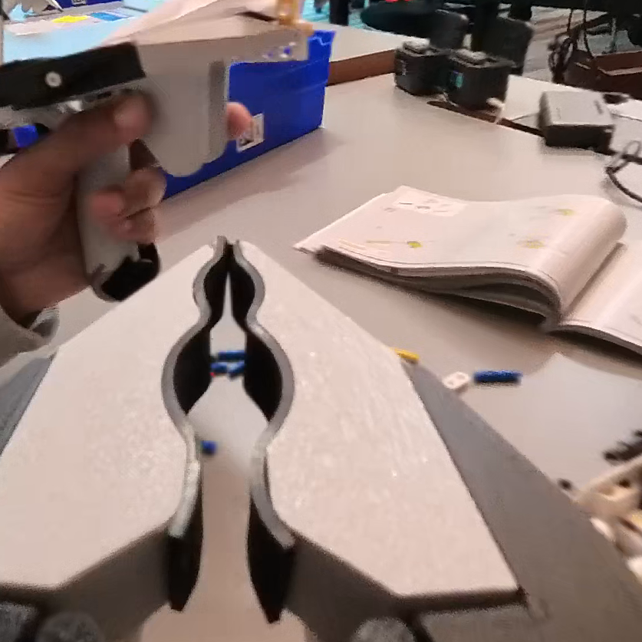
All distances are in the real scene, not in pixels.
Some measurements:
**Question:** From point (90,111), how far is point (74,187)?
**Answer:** 46 mm

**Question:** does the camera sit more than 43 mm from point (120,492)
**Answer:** yes

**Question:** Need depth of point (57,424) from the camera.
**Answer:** 79 mm

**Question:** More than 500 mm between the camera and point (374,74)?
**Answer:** yes

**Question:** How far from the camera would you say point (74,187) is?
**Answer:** 287 mm

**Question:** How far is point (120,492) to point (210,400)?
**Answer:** 259 mm

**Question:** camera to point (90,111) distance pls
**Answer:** 255 mm

